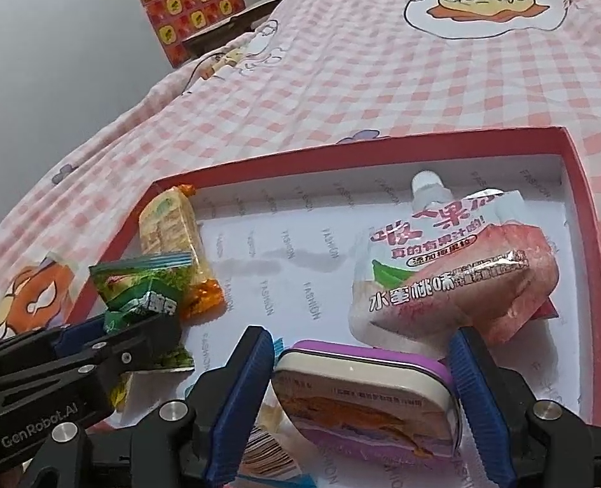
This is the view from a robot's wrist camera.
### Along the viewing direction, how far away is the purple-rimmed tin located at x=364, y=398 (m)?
0.100

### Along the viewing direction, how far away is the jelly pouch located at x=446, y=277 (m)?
0.116

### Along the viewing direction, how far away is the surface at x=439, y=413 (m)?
0.090

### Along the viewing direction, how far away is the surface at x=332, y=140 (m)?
0.300

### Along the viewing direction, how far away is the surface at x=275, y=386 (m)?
0.117

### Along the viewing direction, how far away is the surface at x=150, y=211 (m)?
0.260

